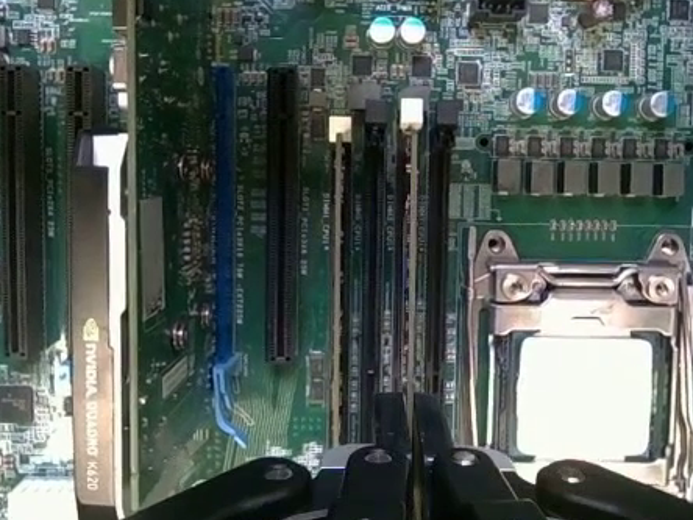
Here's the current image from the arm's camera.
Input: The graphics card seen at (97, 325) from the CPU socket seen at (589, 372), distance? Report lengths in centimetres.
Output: It comes to 14.4 cm.
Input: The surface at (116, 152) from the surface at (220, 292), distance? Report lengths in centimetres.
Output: It comes to 7.3 cm.
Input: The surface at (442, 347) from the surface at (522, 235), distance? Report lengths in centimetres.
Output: It comes to 4.4 cm.
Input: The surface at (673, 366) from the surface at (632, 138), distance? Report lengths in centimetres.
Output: It comes to 7.3 cm.
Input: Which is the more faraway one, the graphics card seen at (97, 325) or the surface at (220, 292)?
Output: The surface at (220, 292) is the more distant one.
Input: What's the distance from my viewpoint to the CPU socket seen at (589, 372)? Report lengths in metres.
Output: It's 0.192 m away.
